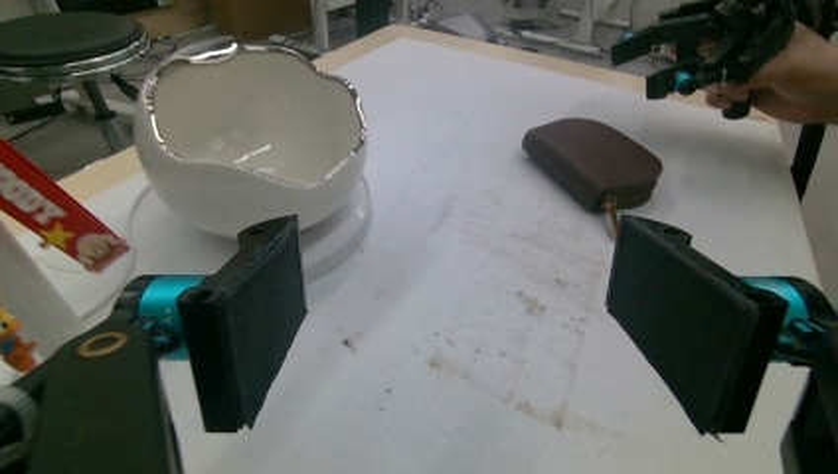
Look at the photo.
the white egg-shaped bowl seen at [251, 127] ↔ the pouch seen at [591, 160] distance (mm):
268
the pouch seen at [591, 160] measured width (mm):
109
